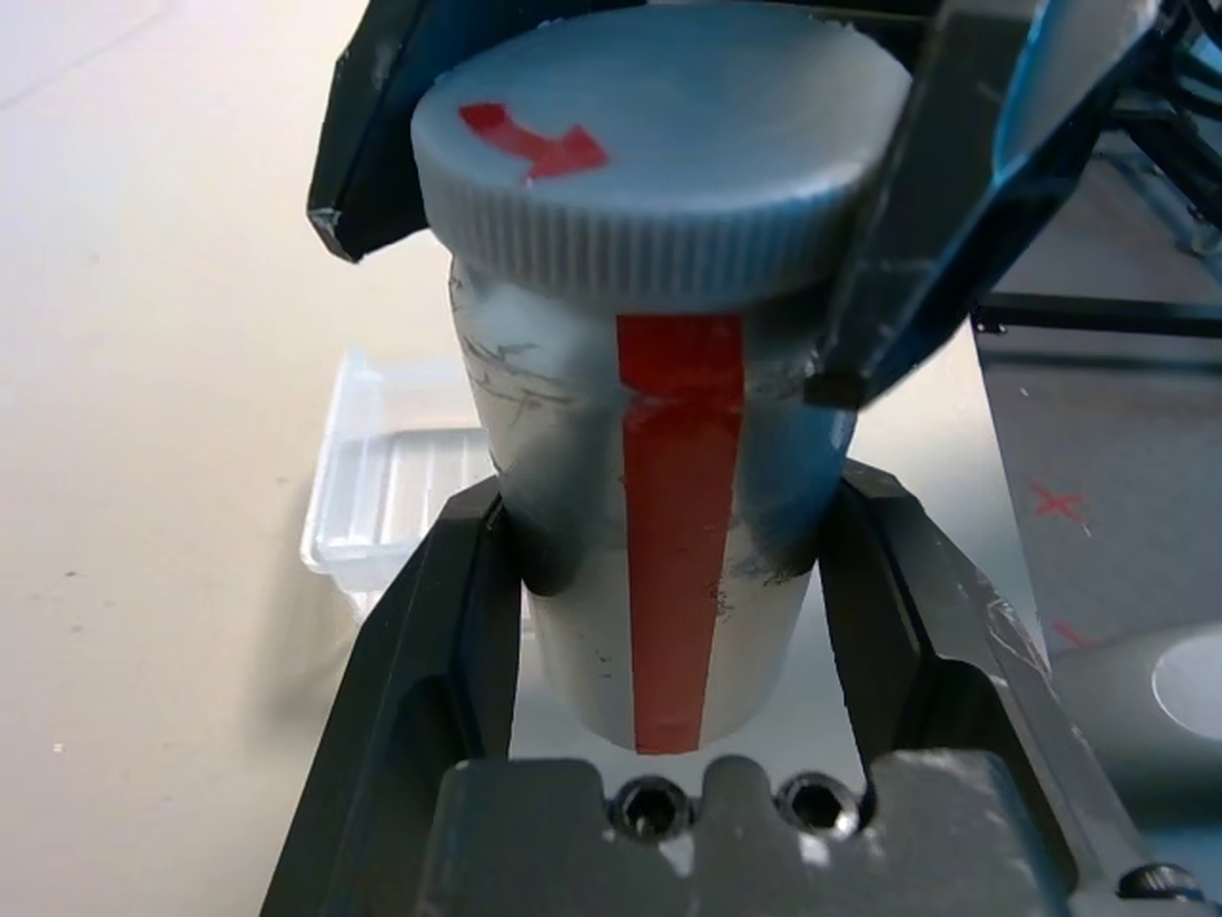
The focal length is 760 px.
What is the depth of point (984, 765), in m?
0.063
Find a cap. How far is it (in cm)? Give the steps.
Position in the image: (642, 157)
Edges: (417, 157), (879, 157)
Size in pixels = 879 − 417 = 462 px
Physical size ≈ 4.2 cm
Distance = focal length × physical size / size in pixels = 760 × 4.2 / 462 = 6.9 cm
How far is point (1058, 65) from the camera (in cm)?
6.4
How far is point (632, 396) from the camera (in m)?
0.075
